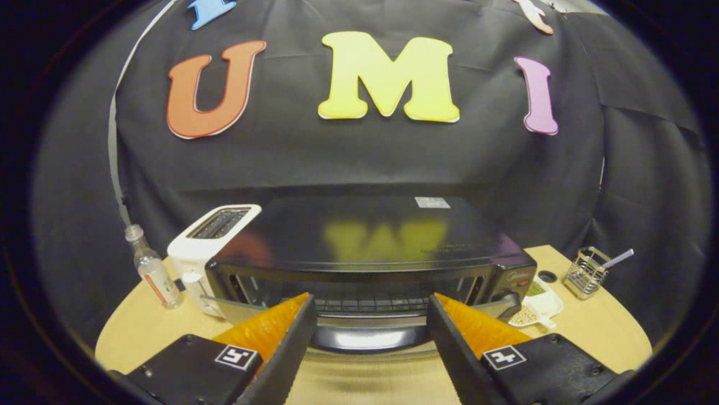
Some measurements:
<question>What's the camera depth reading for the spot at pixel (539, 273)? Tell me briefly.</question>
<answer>Estimated at 38.8 cm.</answer>
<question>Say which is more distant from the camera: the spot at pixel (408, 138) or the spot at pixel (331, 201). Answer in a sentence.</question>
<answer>The more distant is the spot at pixel (408, 138).</answer>
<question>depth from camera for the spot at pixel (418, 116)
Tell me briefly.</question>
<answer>Looks like 51.1 cm.</answer>
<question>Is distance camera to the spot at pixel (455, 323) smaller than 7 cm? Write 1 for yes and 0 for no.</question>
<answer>0</answer>
